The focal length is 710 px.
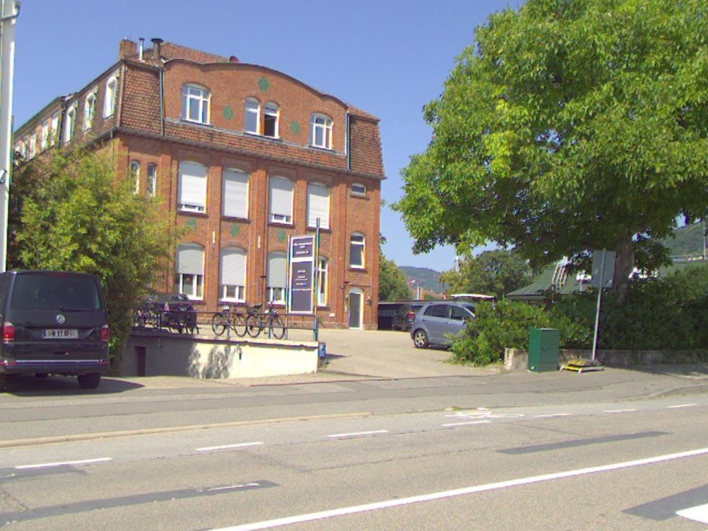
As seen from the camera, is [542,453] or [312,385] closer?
[542,453]

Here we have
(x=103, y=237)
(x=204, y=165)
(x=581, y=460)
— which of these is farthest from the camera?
(x=204, y=165)

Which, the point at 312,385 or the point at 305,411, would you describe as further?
the point at 312,385

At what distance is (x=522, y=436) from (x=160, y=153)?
92.9 ft

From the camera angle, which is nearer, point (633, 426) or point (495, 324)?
point (633, 426)

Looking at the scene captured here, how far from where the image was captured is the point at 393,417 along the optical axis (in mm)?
11470

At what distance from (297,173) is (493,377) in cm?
2427

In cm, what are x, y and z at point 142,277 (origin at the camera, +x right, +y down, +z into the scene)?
(-524, 26, 1710)

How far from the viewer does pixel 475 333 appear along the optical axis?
1936 centimetres

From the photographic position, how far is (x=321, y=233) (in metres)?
41.0

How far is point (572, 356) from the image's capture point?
804 inches

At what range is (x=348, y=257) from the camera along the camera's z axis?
146ft

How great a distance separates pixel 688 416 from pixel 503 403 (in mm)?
3000

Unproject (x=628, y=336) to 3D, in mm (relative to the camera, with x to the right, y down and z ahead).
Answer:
(7803, 2021, 22070)

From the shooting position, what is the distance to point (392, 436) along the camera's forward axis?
9.28 m

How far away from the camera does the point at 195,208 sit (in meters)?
35.8

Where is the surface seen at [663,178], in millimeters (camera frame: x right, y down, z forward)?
(6910, -1882, 17610)

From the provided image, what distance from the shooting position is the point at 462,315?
779 inches

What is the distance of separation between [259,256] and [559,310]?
20.5 m

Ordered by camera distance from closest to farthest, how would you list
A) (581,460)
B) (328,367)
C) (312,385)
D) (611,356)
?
1. (581,460)
2. (312,385)
3. (328,367)
4. (611,356)

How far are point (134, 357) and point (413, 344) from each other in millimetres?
9799

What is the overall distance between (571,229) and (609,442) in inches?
644

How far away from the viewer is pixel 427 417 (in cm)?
1163
